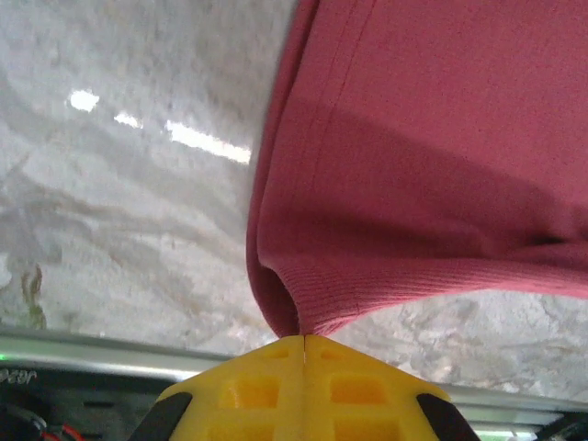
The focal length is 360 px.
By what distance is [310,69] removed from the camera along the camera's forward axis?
0.388 ft

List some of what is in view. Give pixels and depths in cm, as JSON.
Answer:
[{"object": "red cloth", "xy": [413, 138], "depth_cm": 13.9}]

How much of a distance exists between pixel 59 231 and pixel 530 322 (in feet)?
0.931

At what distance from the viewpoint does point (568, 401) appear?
0.358 metres

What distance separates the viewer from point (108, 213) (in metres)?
0.139

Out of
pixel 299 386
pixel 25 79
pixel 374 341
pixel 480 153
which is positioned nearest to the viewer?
pixel 299 386

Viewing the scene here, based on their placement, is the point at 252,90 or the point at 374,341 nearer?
the point at 252,90

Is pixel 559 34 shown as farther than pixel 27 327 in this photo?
No

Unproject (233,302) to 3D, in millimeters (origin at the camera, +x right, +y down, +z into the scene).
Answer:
(-33, 41, 183)

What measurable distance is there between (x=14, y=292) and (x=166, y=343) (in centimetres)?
7.4

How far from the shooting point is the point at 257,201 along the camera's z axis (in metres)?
0.143

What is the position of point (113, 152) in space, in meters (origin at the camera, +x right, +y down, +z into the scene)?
(-0.064, -0.024, 0.124)

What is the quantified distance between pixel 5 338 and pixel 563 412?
1.620 feet

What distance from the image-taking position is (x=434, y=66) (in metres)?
0.124

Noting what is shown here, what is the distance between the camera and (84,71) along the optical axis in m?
0.107

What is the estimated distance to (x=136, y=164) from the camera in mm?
128

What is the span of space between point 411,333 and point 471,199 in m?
0.106

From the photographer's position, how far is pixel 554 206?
0.169m
